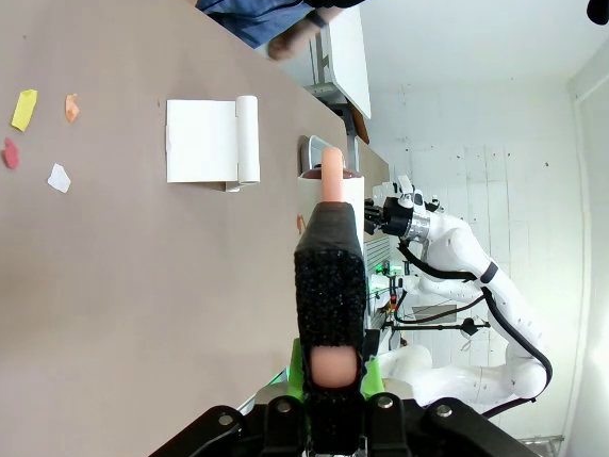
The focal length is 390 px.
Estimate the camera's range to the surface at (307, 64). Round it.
Around 1.5 meters.
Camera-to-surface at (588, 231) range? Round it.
The camera is 3.1 meters from the surface at (588, 231).
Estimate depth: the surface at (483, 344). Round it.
About 3.5 meters from the camera.
